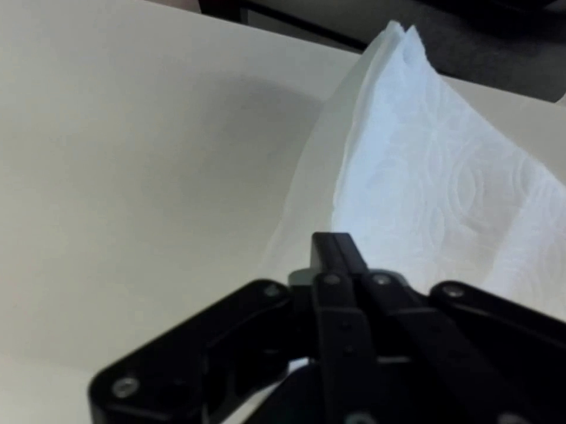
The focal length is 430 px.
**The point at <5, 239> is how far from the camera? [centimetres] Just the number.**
23.9

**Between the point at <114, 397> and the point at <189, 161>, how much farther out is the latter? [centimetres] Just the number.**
16.4

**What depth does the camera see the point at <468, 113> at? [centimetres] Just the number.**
24.5

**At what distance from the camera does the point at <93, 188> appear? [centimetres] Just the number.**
24.1

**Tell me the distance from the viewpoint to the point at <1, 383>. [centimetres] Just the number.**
24.7

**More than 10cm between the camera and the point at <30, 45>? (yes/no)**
Yes.

